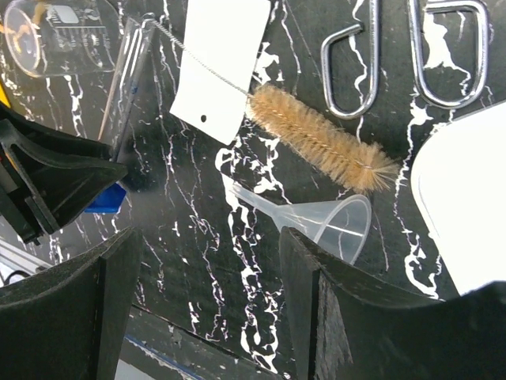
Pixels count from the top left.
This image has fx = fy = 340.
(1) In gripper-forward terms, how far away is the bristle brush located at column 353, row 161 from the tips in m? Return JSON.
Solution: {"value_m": 0.050}
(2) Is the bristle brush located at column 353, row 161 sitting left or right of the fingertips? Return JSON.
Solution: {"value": "right"}
